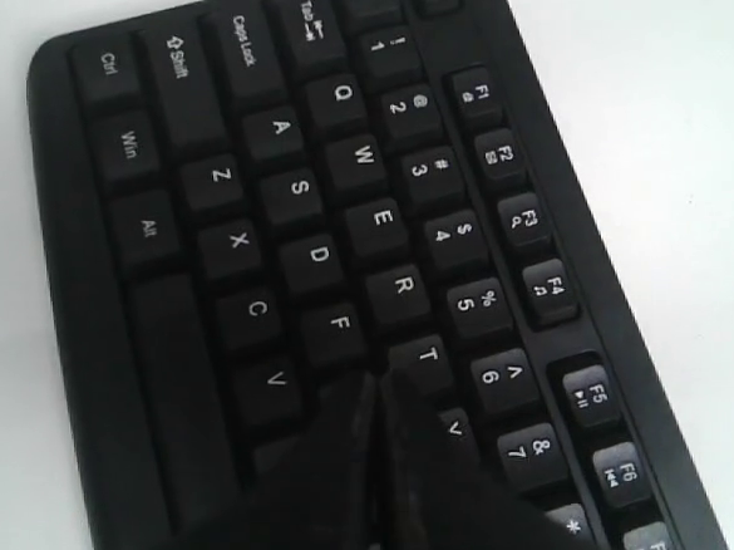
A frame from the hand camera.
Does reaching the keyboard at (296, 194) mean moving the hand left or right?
left
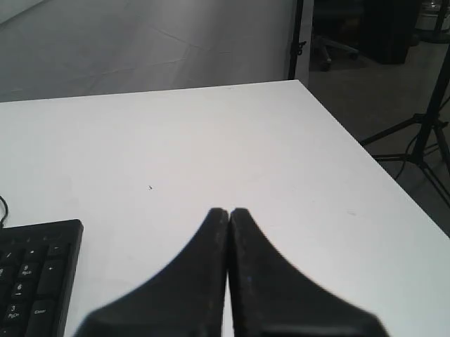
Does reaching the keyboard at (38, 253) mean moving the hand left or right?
left
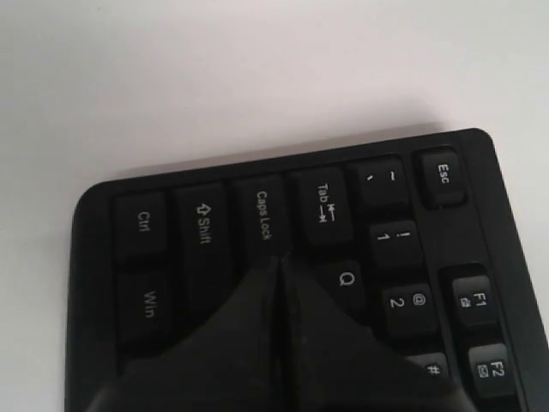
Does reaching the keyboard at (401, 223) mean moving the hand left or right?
right
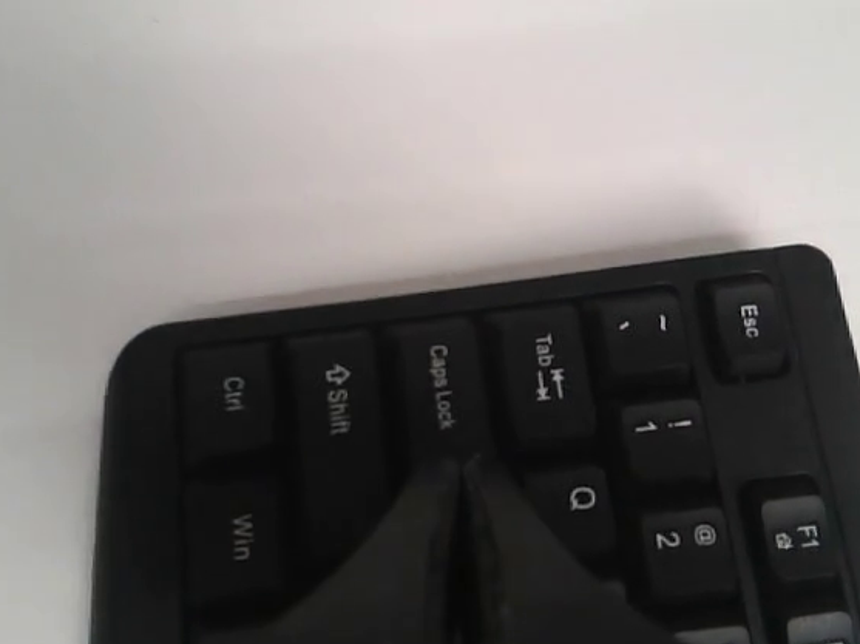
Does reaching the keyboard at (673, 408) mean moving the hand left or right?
right
